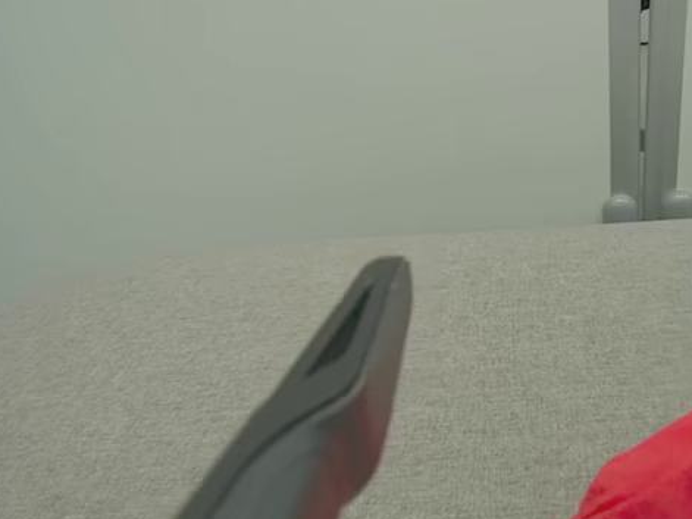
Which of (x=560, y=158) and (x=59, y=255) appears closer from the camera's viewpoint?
(x=560, y=158)

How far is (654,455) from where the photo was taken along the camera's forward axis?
0.628 ft

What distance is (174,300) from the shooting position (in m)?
0.455

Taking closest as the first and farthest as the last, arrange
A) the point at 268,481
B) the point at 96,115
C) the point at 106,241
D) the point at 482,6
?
the point at 268,481 → the point at 482,6 → the point at 96,115 → the point at 106,241

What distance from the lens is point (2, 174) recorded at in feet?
2.825

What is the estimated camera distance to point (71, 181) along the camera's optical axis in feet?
2.800

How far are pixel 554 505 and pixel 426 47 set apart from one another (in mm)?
555

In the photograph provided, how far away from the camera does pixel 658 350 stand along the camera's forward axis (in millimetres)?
309

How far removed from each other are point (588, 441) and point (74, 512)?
0.667 feet

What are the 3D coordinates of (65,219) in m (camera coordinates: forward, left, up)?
(0.878, 0.298, 0.044)

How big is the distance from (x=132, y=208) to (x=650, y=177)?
0.568 metres

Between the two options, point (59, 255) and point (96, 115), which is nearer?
point (96, 115)

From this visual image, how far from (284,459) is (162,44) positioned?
0.746 metres

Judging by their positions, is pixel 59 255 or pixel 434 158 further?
pixel 59 255

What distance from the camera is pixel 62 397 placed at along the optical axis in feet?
1.269

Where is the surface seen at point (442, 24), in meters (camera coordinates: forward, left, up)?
(0.705, -0.094, 0.233)

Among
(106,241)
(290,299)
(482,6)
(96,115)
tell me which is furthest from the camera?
(106,241)

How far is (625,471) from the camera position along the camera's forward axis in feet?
0.630

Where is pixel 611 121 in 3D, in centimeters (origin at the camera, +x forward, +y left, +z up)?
(71.8, -27.7, 14.7)

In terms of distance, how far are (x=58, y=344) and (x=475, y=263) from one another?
232mm

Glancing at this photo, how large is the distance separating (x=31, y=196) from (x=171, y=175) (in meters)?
0.155

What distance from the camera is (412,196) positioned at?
797 millimetres

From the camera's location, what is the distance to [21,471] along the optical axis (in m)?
0.344
